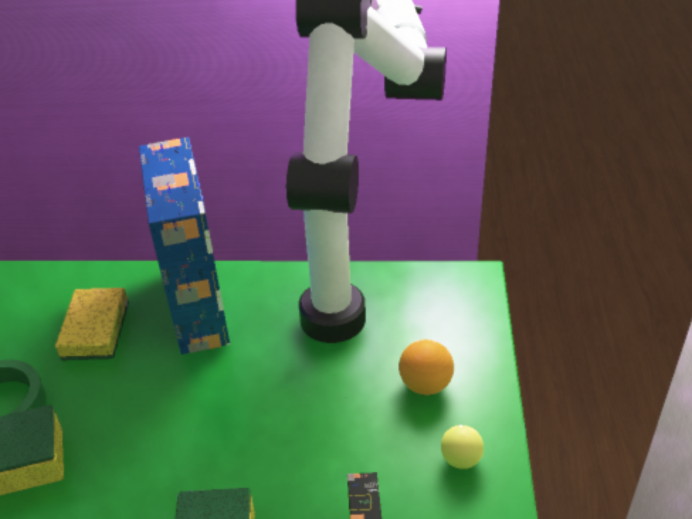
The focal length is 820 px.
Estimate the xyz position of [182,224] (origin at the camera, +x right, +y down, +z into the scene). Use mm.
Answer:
(-162, -34, 800)

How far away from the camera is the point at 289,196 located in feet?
2.620

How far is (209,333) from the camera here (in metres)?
0.899

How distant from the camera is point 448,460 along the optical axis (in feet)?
2.512

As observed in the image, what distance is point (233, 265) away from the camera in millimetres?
1025

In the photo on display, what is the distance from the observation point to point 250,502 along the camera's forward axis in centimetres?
72.3

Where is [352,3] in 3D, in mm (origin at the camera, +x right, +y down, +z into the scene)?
(5, -237, 765)

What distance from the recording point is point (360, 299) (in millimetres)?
916

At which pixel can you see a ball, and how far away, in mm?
[462, 447], 756 mm

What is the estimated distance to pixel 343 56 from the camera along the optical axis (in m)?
0.784

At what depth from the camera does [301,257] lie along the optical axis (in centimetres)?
148.0
